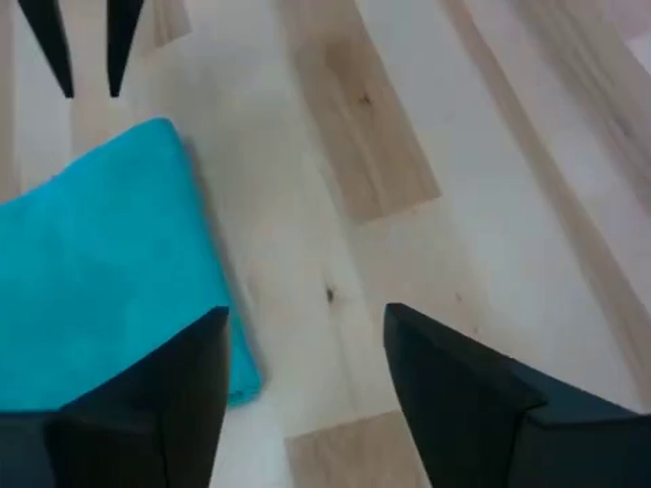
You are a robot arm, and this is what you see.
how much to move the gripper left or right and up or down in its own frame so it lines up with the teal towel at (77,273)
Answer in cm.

9.8 centimeters left, 2.5 centimeters down.

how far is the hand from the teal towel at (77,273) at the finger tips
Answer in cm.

About 13.7 centimeters.

